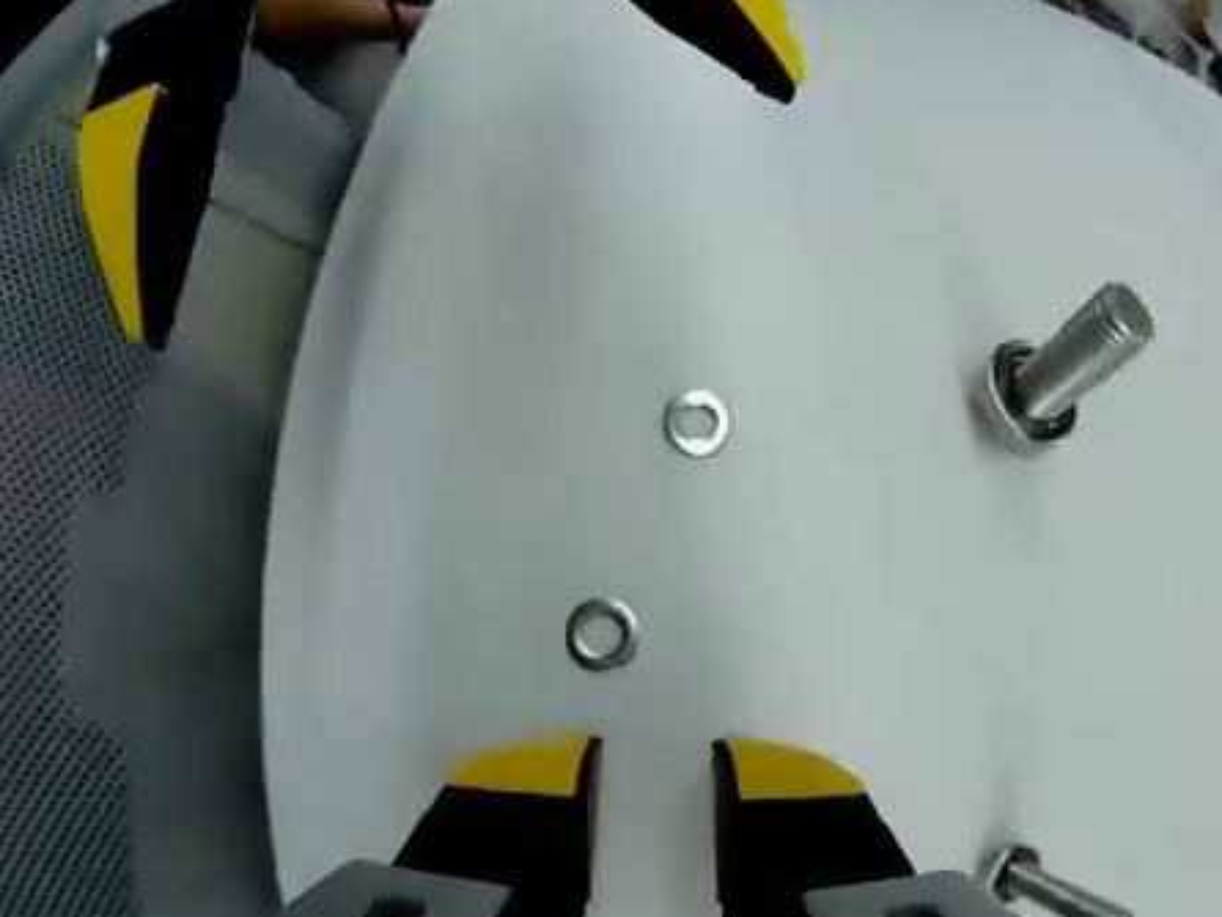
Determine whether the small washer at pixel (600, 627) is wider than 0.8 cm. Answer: yes
